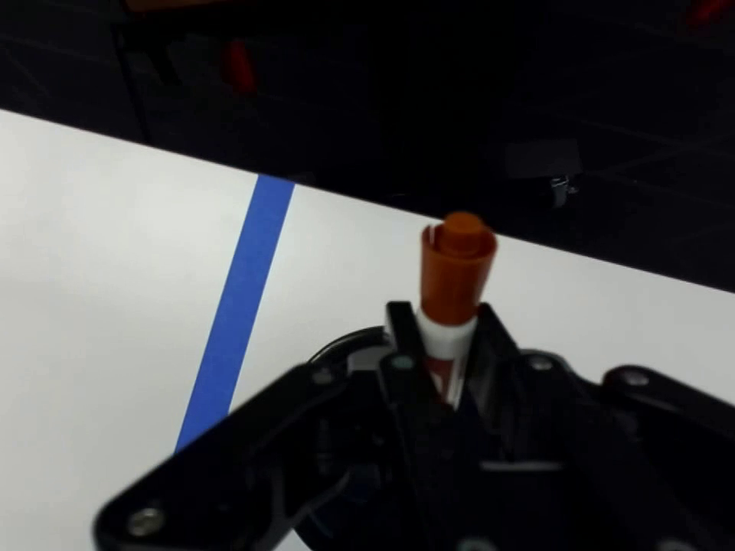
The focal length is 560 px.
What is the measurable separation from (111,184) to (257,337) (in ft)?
0.440

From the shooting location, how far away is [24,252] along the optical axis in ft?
1.099

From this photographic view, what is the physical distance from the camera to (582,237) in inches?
46.49

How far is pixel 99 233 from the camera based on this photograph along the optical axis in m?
0.339

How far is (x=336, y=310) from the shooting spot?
0.339m

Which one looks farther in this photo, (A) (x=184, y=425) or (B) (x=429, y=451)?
(A) (x=184, y=425)

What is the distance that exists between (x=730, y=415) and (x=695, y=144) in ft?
4.309

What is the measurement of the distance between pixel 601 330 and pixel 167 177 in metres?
0.282

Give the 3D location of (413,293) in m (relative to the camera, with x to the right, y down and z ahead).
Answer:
(0.028, 0.011, 0.343)

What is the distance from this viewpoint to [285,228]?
13.62 inches

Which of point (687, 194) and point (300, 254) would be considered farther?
point (687, 194)

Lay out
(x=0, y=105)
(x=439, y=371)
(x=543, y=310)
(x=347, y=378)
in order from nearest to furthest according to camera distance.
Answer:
(x=347, y=378) < (x=439, y=371) < (x=543, y=310) < (x=0, y=105)

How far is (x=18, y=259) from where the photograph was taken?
1.097 ft

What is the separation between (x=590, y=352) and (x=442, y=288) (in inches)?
9.00

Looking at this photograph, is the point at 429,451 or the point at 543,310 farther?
the point at 543,310

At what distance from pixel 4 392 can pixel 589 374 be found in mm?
348

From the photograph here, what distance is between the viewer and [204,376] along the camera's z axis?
329mm

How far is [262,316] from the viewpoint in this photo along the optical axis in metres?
0.336

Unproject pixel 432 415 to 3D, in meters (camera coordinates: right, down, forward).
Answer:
(0.012, 0.025, 0.101)

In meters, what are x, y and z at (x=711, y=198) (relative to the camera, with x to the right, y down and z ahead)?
(0.713, -0.160, 1.216)

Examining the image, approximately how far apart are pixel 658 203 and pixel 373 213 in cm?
104.9

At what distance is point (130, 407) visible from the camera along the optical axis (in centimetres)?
32.4

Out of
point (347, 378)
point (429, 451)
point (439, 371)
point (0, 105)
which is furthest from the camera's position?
point (0, 105)
